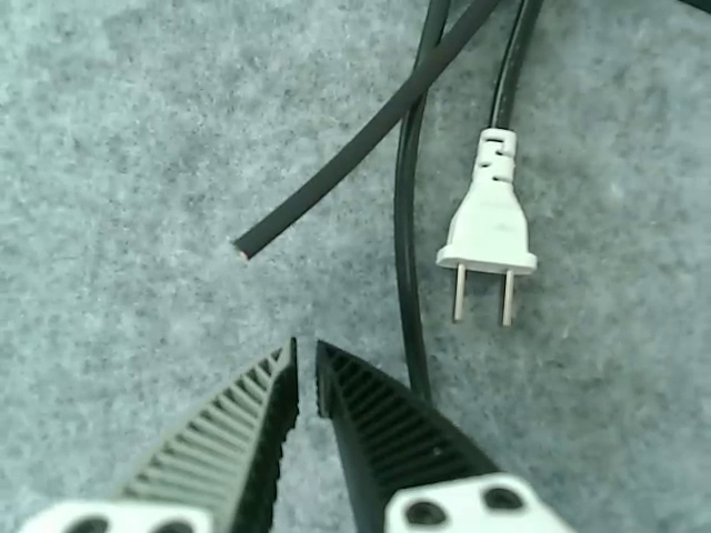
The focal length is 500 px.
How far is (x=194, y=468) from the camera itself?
83 mm

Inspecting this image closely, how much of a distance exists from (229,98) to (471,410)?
0.117 m

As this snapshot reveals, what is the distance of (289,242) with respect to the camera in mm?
149

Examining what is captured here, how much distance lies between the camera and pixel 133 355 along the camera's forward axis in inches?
5.91

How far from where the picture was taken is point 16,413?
151 mm

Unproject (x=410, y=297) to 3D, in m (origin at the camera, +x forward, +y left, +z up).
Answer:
(0.142, -0.018, -0.010)

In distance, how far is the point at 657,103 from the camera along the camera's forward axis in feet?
0.483

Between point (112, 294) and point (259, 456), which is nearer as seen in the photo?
point (259, 456)

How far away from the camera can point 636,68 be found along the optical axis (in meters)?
0.147

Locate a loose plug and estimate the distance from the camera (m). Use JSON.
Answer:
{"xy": [490, 223], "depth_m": 0.138}

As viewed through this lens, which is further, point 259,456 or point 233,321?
point 233,321

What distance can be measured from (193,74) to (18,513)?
0.143 metres

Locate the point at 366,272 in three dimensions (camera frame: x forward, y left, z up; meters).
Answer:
(0.150, -0.006, -0.003)

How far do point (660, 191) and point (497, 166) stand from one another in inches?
1.99

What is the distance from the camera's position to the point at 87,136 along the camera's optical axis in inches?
5.85

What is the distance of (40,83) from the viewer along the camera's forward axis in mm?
147

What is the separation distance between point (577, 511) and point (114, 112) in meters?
0.182

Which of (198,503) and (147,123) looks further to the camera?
(147,123)
